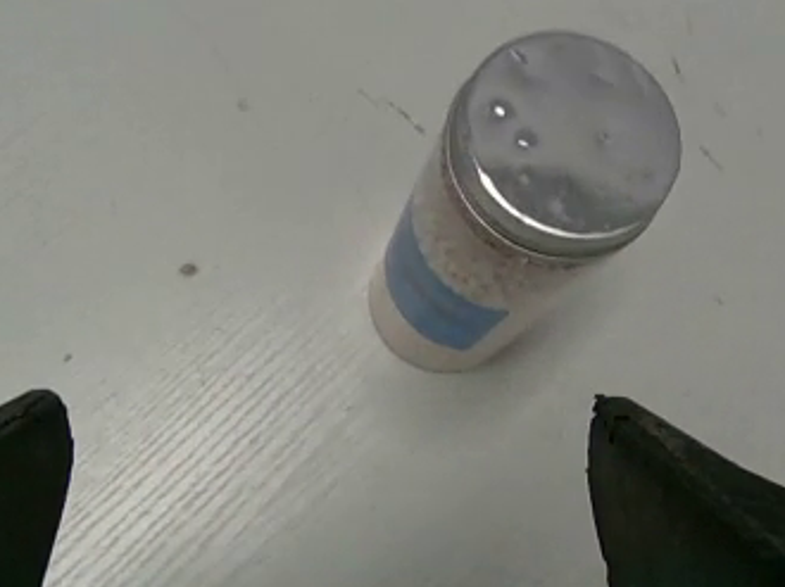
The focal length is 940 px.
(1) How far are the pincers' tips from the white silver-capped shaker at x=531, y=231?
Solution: I estimate 9.5 cm.
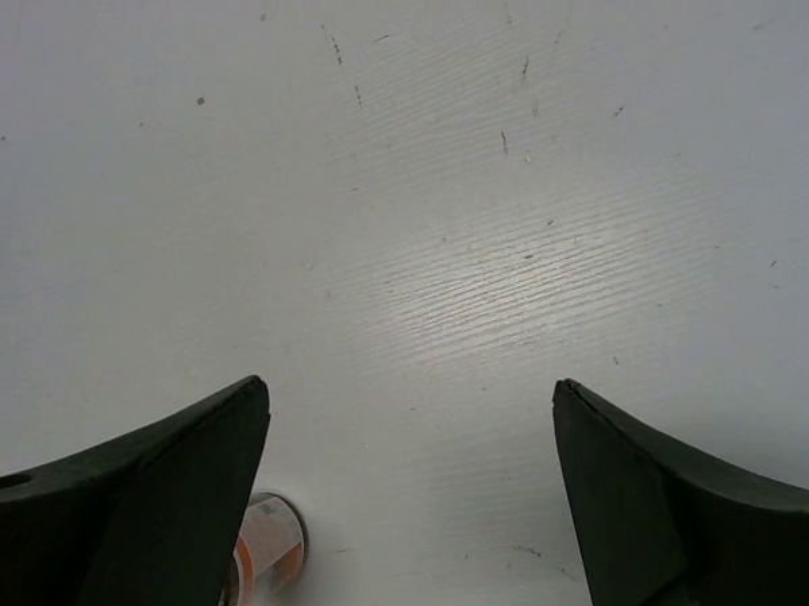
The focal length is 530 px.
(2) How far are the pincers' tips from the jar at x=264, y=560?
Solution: I estimate 19.7 cm.
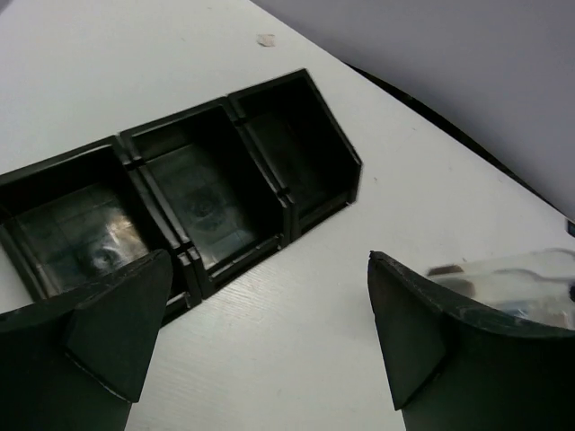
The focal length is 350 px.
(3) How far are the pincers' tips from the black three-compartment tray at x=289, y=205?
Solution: I estimate 23.9 cm.
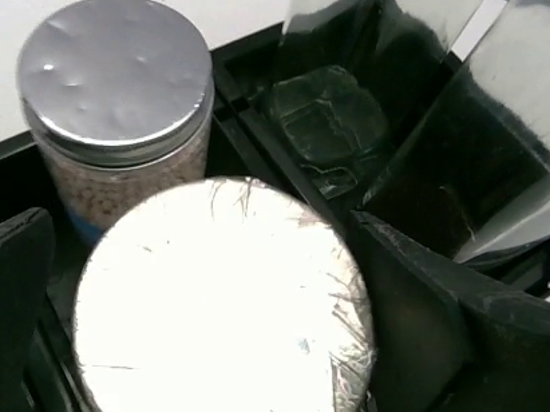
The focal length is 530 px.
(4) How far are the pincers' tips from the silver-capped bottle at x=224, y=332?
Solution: I estimate 5.0 cm.
